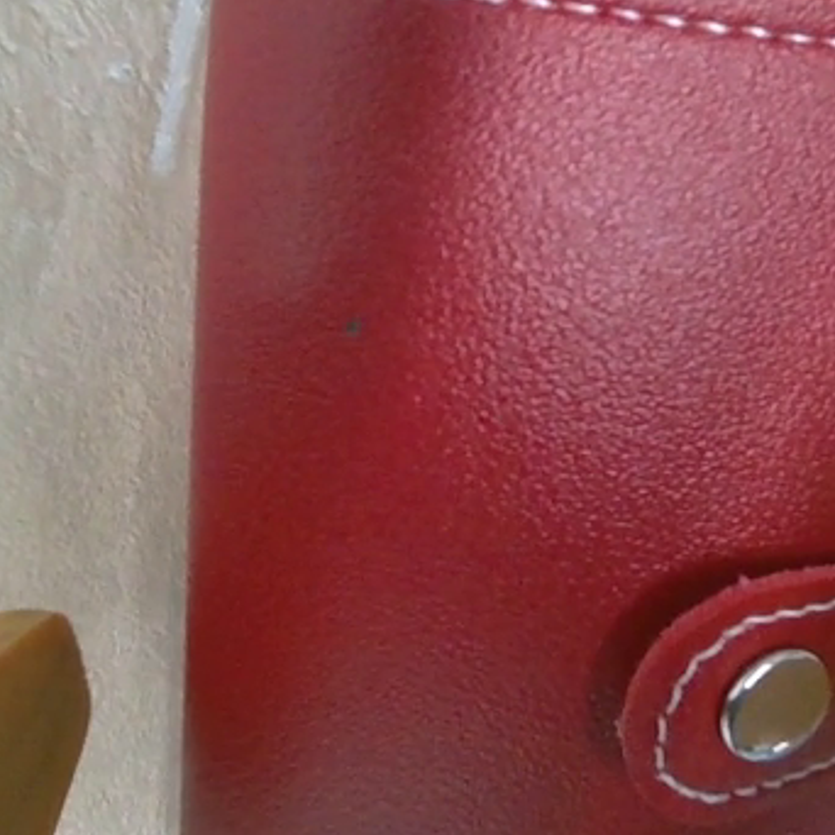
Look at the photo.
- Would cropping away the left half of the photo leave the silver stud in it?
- yes
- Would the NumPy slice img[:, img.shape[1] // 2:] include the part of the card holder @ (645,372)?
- yes
